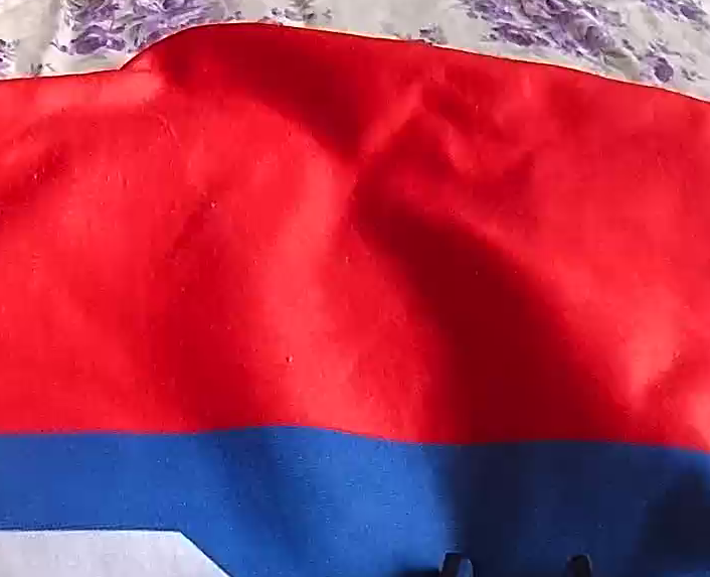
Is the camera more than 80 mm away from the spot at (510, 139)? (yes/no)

yes

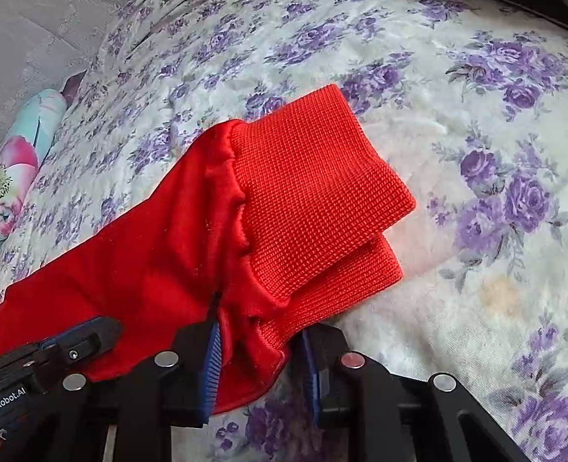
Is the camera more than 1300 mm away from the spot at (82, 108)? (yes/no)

no

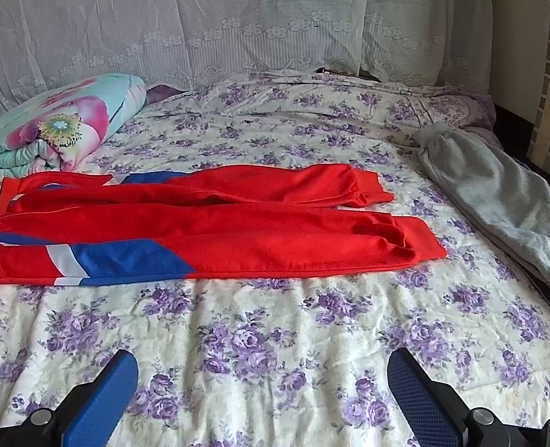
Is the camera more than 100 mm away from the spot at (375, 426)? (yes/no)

yes

